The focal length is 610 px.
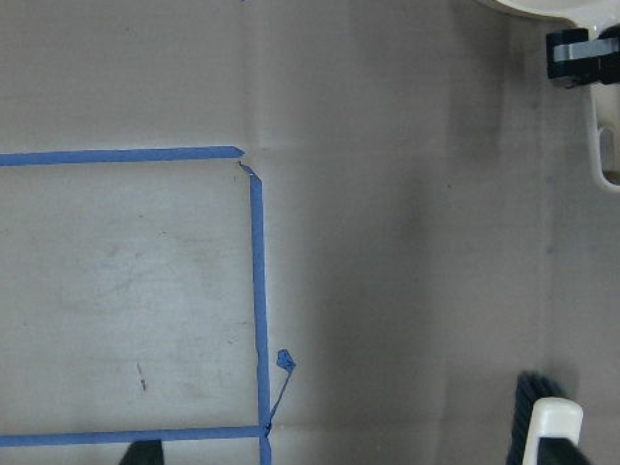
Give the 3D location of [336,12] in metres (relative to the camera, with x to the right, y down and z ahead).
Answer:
(0.021, -0.179, 0.498)

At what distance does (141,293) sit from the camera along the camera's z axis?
1.689 feet

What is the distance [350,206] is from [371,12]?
0.521ft

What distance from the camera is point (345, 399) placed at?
1.721ft

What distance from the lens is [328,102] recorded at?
50.3 centimetres

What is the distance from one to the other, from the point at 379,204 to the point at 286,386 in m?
0.174

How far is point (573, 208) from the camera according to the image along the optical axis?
0.514 meters

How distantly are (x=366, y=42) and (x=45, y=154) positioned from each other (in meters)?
0.280

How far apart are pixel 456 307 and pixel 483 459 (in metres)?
0.136

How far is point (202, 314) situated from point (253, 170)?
0.129 metres

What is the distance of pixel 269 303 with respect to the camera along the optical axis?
517mm

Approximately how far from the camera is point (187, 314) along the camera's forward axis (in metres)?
0.517

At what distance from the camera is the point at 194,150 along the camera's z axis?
1.658ft

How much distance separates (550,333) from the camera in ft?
1.714

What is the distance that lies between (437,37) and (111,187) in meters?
0.296

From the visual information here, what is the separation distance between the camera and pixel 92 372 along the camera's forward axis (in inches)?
20.46

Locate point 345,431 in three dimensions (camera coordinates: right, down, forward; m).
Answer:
(0.031, 0.172, 0.527)

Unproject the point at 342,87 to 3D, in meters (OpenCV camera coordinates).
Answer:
(0.027, -0.119, 0.503)
